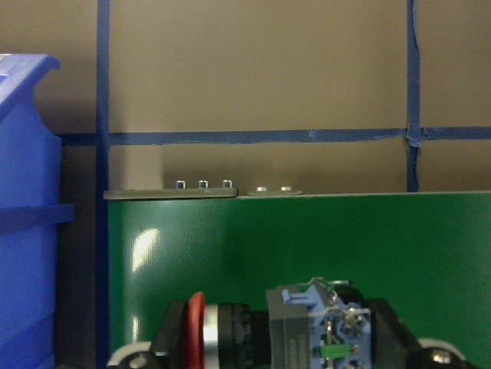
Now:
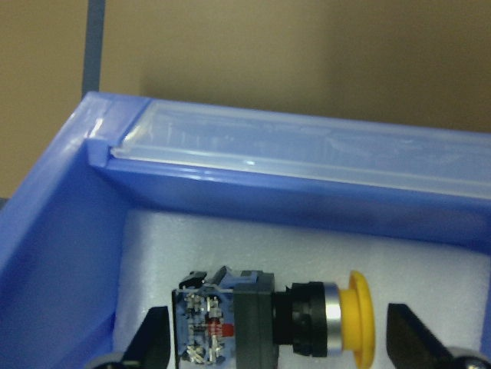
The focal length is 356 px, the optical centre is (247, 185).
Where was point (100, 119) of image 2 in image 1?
out of view
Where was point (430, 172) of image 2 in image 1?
out of view
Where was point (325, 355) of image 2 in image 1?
out of view
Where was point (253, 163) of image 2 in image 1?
out of view
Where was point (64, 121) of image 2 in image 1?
out of view
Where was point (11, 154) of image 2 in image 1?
out of view
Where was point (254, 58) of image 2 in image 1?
out of view
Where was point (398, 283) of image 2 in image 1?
out of view
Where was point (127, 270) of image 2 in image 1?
out of view
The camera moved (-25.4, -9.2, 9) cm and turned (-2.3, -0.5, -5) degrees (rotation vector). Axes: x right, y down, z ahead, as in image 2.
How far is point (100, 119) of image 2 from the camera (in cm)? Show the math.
Same point in image 1: out of view, so can't triangulate
Depth by eye ~ 13.9 cm
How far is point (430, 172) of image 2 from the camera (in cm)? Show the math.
Same point in image 1: out of view, so can't triangulate
Depth by eye ~ 13.3 cm
